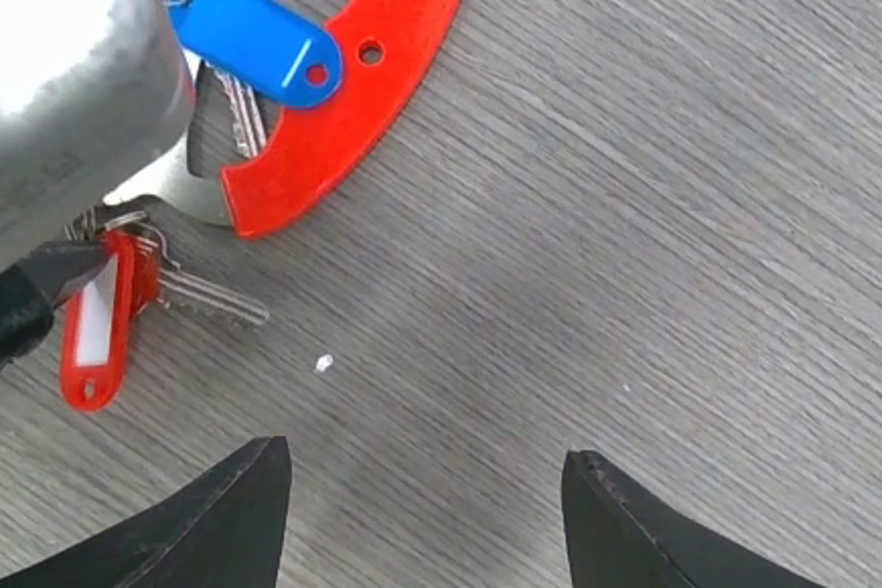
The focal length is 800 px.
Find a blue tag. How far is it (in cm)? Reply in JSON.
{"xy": [232, 27], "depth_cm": 19.9}
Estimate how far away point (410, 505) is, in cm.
21.5
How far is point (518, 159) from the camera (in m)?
0.214
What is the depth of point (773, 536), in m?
0.214
